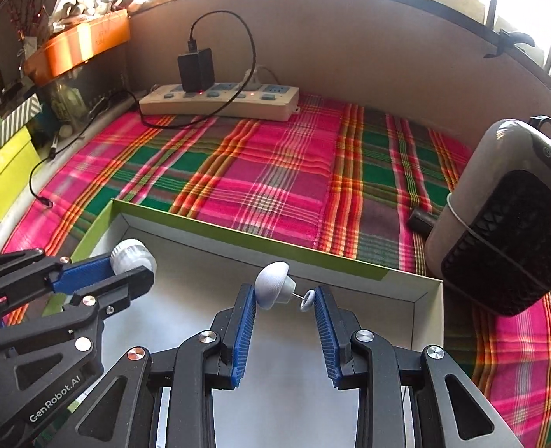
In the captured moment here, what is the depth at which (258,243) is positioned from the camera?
0.458ft

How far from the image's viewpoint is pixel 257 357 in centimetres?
12.4

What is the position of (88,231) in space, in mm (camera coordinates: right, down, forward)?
(-137, 5, 136)

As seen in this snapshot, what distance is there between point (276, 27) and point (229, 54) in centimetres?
9.6

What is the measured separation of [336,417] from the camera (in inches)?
3.94

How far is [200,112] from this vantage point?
303 mm

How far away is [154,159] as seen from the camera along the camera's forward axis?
24.4 centimetres

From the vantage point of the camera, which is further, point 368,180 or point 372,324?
point 368,180

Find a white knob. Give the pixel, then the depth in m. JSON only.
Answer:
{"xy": [272, 284], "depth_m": 0.110}

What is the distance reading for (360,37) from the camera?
258 millimetres

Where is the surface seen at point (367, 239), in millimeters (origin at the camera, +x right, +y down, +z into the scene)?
(72, 12, 177)

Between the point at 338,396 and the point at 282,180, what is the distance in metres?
0.179

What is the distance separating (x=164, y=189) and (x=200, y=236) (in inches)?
3.49

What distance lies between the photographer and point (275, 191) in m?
0.207

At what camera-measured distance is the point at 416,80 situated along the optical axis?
10.70 inches

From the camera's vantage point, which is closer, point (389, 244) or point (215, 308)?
point (215, 308)

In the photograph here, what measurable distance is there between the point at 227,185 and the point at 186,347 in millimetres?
160

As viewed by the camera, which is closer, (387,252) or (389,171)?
(387,252)
